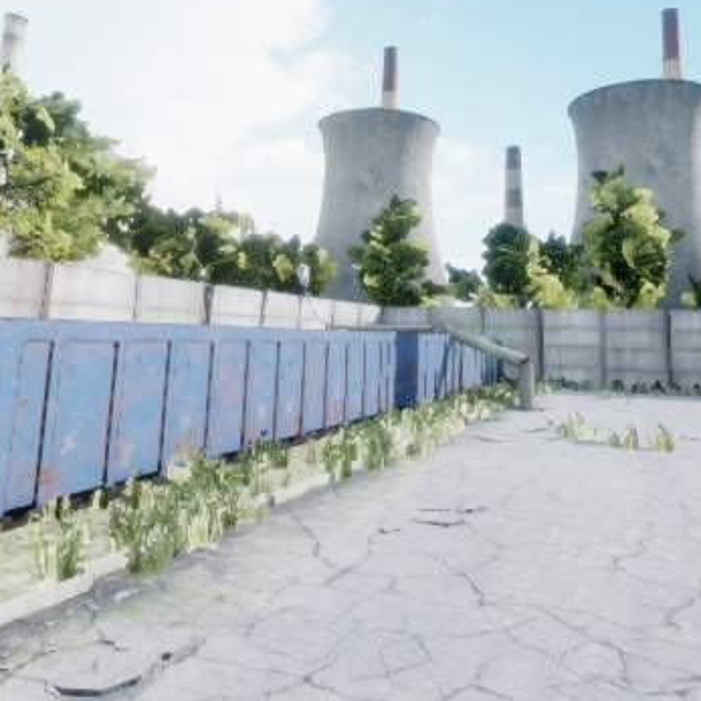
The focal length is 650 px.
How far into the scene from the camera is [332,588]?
6.23 metres

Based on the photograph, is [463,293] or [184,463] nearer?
[184,463]

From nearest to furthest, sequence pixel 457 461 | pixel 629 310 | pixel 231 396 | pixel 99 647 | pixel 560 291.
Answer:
pixel 99 647 < pixel 231 396 < pixel 457 461 < pixel 629 310 < pixel 560 291

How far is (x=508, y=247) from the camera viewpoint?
1420 inches

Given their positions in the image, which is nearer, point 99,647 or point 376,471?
point 99,647

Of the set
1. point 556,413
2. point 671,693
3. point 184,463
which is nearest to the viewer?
point 671,693

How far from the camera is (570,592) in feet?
20.1

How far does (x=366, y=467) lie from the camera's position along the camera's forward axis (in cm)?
1128

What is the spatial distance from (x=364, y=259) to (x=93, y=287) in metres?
21.6

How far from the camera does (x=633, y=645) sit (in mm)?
5139

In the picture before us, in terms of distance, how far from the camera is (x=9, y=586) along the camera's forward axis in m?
6.29

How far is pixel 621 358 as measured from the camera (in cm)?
2997

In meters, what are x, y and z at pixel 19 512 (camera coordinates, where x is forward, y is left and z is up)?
(7.98, 3.65, -1.70)

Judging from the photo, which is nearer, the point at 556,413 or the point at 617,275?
the point at 556,413

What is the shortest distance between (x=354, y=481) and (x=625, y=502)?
13.0ft

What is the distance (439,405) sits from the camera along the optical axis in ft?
62.5

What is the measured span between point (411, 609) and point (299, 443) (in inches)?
315

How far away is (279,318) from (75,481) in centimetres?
1753

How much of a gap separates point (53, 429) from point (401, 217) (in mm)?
29782

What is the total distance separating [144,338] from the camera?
30.2 ft

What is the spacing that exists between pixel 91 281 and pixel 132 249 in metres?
7.10

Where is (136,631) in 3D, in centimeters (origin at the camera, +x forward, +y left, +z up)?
(542, 156, -202)

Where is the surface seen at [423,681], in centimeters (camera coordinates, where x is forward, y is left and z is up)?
(466, -50, -211)
